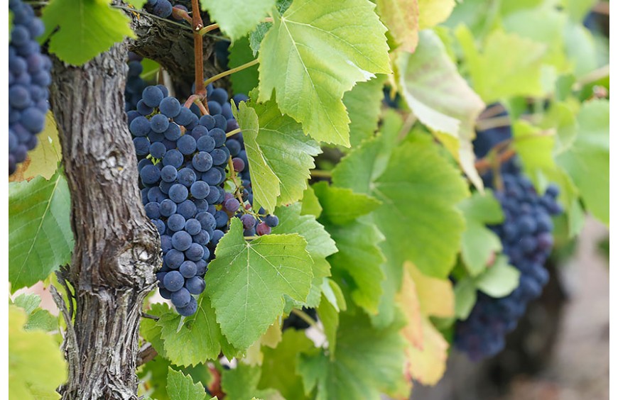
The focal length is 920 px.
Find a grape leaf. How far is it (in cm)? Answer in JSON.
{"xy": [442, 98], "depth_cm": 71.1}
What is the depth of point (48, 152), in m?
0.506
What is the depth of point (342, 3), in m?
0.495
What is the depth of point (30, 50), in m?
0.418
